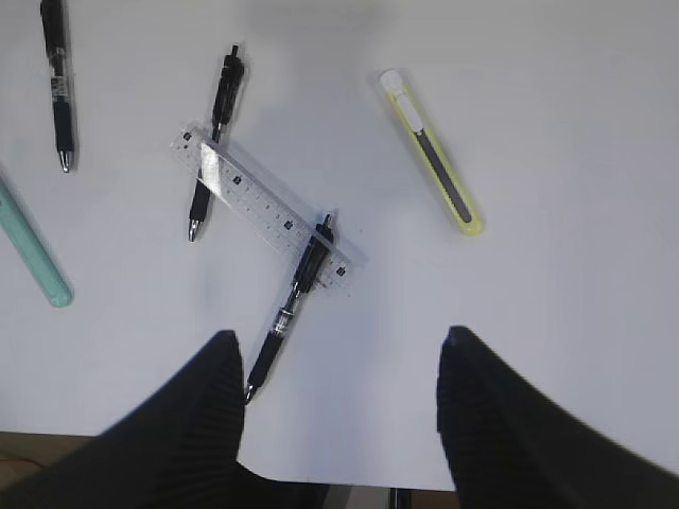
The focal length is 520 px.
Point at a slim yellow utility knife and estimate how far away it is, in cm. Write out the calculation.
Pixel: (401, 100)
Opposite edges: (386, 71), (476, 234)
Span in pixels = √((476 − 386)² + (234 − 71)²) = 186 px
Actual span ≈ 12.8 cm
Depth = focal length × actual span ÷ span in pixels = 520 × 12.8 ÷ 186 = 35.8 cm
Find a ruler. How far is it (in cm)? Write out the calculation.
Pixel: (281, 227)
Opposite edges: (180, 135), (345, 281)
Span in pixels = √((345 − 180)² + (281 − 135)²) = 220 px
Actual span ≈ 16.1 cm
Depth = focal length × actual span ÷ span in pixels = 520 × 16.1 ÷ 220 = 38.1 cm
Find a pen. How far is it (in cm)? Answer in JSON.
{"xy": [316, 251], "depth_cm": 36.3}
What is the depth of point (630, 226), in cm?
34.5
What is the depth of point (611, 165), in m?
0.348
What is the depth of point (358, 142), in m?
0.374
